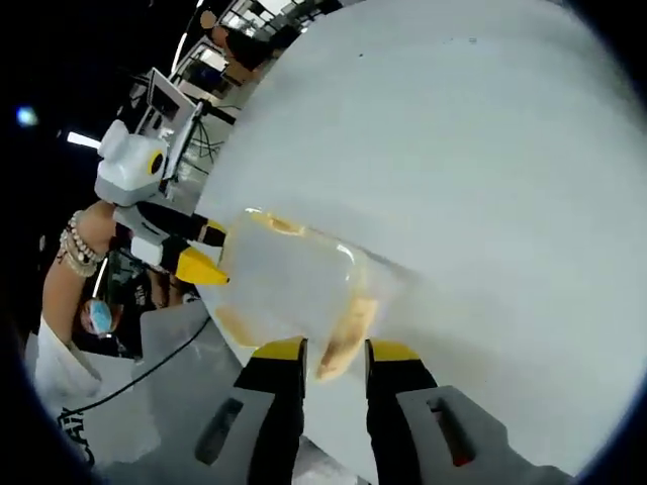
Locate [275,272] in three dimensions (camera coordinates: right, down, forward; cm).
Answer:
(-7.5, 3.5, 27.6)

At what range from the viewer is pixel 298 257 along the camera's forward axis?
255 mm

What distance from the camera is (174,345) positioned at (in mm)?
313

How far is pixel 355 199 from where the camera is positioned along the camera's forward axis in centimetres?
22.3

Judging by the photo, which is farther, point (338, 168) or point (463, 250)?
point (338, 168)

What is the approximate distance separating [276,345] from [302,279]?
15.0 cm

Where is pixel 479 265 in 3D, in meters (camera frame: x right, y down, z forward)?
(0.115, 0.015, 0.138)

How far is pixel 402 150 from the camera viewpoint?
0.654 ft

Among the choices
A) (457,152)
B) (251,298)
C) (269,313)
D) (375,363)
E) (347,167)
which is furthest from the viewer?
(251,298)

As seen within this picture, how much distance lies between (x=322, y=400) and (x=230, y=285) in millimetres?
252

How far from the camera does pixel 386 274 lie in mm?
185

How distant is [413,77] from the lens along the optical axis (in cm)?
20.7

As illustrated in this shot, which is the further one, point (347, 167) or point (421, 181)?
point (347, 167)

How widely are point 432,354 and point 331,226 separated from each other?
164mm

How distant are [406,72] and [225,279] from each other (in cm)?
34.6

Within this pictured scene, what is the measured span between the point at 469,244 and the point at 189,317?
526mm

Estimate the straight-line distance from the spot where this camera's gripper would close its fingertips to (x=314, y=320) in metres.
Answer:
0.10

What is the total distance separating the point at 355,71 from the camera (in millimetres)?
281

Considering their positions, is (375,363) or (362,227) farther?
(362,227)

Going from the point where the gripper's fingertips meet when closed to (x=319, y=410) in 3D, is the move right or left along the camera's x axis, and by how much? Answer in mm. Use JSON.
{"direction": "left", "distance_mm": 25}

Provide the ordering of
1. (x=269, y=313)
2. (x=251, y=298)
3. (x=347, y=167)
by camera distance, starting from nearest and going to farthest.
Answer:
(x=347, y=167), (x=269, y=313), (x=251, y=298)

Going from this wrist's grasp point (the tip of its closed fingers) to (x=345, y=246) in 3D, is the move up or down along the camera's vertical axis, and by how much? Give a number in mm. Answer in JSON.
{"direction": "up", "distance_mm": 55}

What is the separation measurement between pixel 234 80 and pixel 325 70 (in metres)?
4.57

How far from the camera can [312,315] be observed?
22.4 centimetres

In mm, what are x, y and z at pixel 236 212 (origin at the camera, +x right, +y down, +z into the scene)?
(-189, -65, 389)

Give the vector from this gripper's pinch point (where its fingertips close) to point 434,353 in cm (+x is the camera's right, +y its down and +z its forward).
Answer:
(7.1, 3.1, 1.5)

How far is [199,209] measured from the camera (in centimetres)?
58.0
